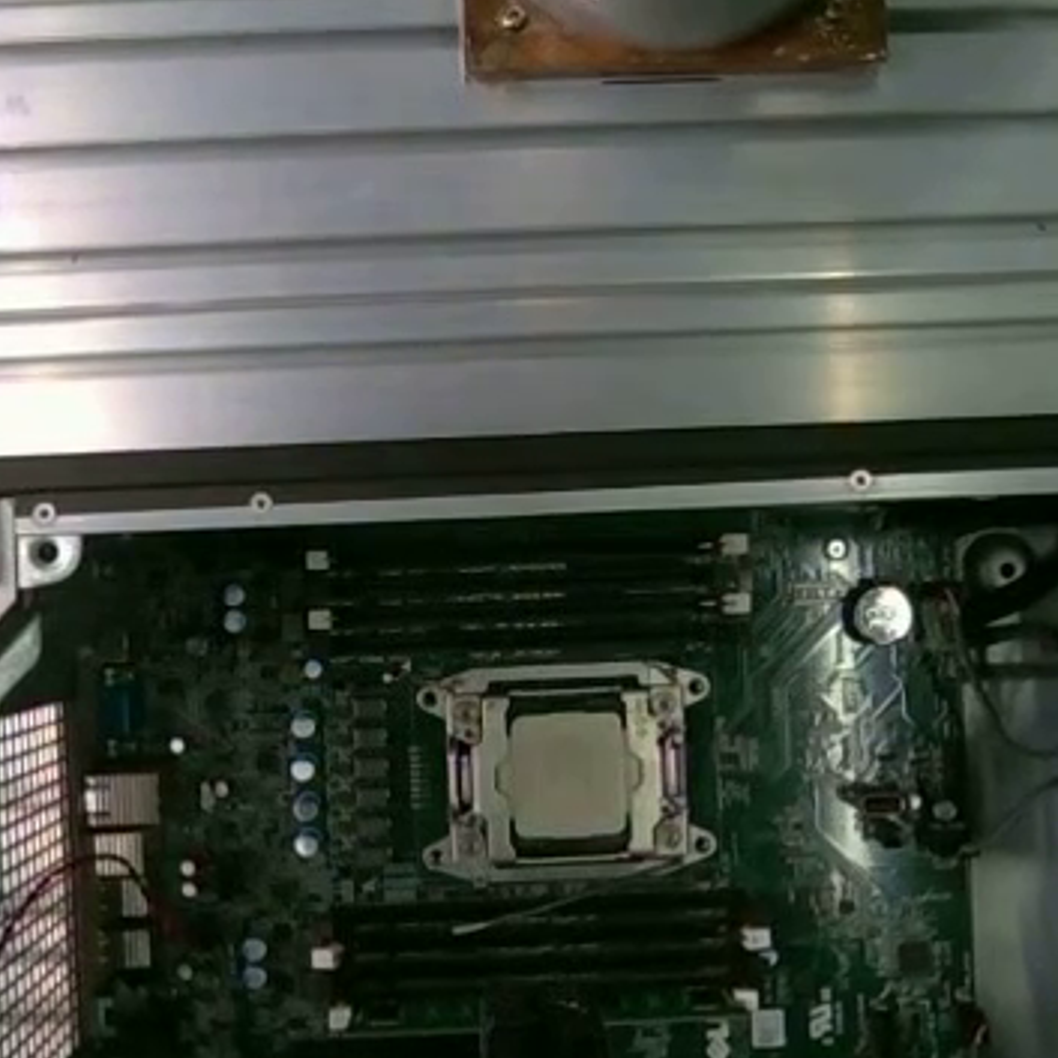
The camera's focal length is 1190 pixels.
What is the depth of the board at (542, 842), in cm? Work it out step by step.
True size ~ 29.0 cm
Edges: (128, 858), (964, 826)
Size in the image = sqrt((964 - 128)**2 + (858 - 826)**2) = 837 px
Depth = focal length * true size / size in the image = 1190 * 29.0 / 837 = 41.2 cm
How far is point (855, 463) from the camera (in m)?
0.271
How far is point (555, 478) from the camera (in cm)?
27.0
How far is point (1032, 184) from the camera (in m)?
0.447
